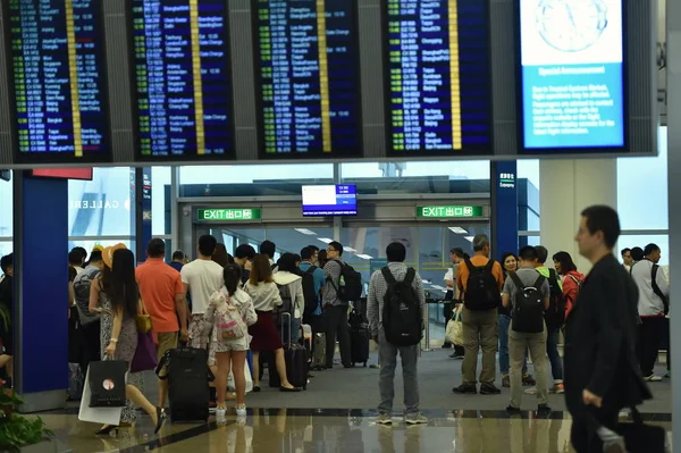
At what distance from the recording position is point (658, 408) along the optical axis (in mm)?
11492

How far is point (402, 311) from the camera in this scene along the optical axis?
1005cm

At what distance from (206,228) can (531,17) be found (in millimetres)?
18820

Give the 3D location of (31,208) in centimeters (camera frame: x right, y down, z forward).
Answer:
(-295, -17, 1144)

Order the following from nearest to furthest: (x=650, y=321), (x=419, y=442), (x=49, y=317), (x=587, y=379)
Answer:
(x=587, y=379), (x=419, y=442), (x=49, y=317), (x=650, y=321)

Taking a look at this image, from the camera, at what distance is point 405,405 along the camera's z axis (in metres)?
10.3

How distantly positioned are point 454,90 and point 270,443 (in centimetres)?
326

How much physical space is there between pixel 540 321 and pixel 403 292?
4.68 ft

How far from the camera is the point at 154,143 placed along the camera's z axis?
7797 mm

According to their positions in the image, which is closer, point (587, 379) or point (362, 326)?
point (587, 379)

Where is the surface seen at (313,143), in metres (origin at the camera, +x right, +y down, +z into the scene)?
(-0.17, -0.53, 7.62)

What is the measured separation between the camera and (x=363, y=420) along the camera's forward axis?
34.7 feet

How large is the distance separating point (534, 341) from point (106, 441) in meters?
3.95

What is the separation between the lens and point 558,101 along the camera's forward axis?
7.33 m

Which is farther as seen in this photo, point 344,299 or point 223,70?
point 344,299

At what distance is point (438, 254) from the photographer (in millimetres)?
24609

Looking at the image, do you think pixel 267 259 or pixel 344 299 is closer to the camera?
pixel 267 259

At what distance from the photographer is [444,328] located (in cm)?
2252

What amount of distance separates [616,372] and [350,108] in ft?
9.97

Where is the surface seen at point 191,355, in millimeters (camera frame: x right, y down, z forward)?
(-1277, 1107, 10266)

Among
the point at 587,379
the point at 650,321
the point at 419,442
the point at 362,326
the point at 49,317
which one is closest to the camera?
the point at 587,379

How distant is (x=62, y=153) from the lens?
793 centimetres

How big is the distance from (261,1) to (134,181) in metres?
15.0
